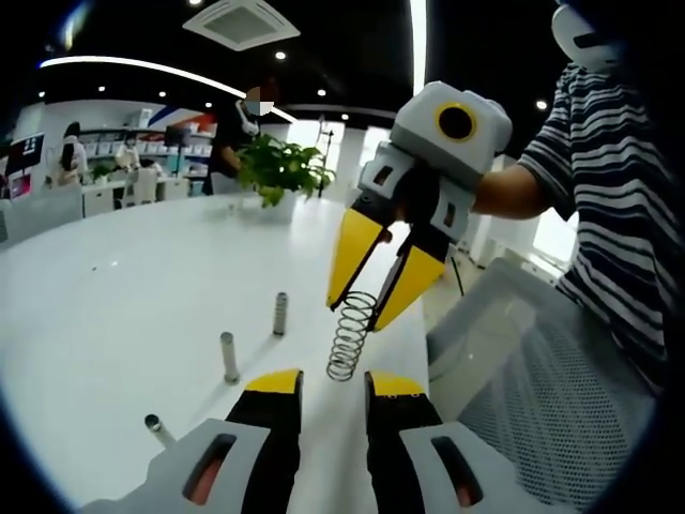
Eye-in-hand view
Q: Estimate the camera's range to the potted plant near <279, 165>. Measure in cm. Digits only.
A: 71.6
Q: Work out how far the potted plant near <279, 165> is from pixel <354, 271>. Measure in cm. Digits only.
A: 74.2
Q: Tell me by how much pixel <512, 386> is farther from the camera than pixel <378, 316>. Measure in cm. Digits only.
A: 9.5
